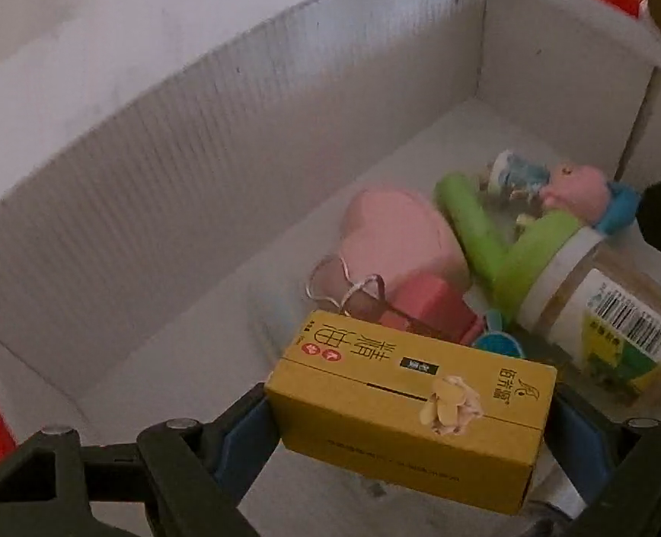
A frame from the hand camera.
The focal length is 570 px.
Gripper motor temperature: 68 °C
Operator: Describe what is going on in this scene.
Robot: A black gripper holds a yellow carton with dark printed characters over a white bin. Inside the bin are a pink heart-shaped object, a binder clip, a container with a green lid and some small colourful figures.
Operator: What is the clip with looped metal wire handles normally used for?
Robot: Holding sheets of paper together
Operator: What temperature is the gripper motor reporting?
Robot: 68 °C
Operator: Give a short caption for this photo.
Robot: Gripper holding a carton above a bin of small items
Operator: Which lies at a shorter distance from the camera: the labelled jar at (x=615, y=335) or the white box at (x=234, y=145)?
Robot: labelled jar
